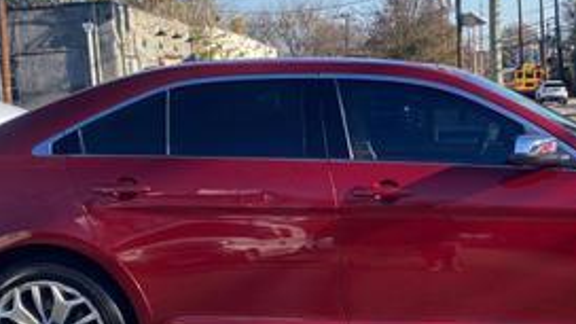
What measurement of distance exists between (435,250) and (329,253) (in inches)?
19.1

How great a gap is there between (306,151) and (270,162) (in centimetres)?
18

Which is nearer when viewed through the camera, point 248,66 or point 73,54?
point 248,66

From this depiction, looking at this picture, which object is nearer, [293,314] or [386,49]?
[293,314]

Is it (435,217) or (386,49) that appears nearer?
(435,217)

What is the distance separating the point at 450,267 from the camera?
4401mm

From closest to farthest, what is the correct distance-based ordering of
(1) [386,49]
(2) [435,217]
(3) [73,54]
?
(2) [435,217] < (3) [73,54] < (1) [386,49]

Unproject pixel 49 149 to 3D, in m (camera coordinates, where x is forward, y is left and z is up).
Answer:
(4.82, 1.13, 0.05)

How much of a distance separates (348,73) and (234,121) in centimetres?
59

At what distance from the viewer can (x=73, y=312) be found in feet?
15.6

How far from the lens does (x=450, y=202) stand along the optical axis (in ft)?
14.4

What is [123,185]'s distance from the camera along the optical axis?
4.68m

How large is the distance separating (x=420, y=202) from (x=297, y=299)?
0.73m

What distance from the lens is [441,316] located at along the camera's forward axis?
4.44 metres

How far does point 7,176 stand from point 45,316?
69 centimetres

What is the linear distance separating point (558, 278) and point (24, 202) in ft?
8.22

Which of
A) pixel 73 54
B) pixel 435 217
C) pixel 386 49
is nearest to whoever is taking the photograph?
pixel 435 217

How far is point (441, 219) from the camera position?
4.40 metres

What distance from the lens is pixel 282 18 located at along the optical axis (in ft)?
266

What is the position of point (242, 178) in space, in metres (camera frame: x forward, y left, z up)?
(4.58, 0.21, -0.08)

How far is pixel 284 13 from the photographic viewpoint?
81213 millimetres

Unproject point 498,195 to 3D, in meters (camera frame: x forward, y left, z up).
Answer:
(4.37, -0.95, -0.15)

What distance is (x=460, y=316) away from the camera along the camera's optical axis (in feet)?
14.5
